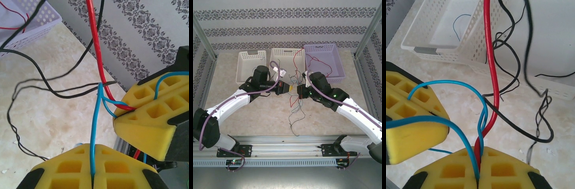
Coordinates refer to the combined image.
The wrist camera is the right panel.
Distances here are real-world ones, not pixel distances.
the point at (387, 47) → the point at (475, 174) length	708 millimetres
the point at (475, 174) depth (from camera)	62 millimetres
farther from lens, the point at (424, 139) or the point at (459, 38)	the point at (459, 38)
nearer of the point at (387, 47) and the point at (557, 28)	the point at (557, 28)
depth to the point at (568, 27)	367 millimetres
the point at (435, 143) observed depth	103 millimetres
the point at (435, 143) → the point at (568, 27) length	402 millimetres
